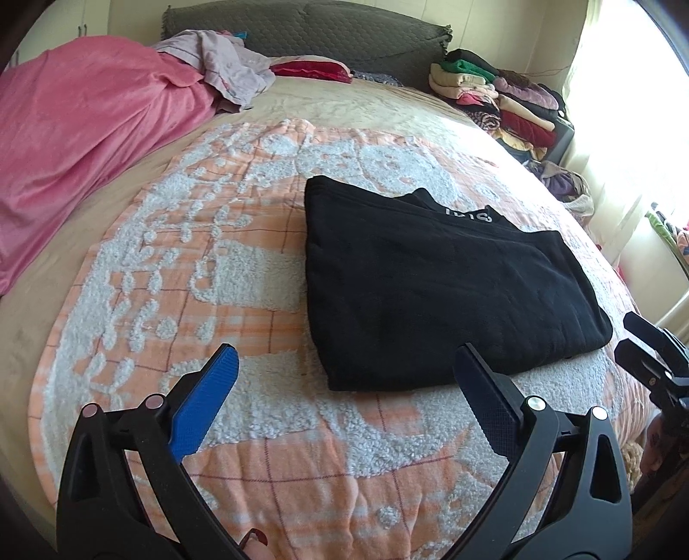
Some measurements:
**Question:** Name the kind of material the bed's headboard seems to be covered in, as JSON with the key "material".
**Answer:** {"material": "fabric"}

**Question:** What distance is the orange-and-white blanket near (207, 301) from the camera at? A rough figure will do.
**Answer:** 8 inches

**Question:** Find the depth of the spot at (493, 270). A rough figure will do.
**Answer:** 10 inches

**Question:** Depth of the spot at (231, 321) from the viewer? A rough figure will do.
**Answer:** 8 inches

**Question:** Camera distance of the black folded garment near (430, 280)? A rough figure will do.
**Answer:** 9 inches

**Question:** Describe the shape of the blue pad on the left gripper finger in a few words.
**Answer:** Roughly rectangular

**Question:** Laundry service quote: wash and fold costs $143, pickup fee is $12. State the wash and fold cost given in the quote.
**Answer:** $143

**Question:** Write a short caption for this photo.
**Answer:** Folding clothes on a bed

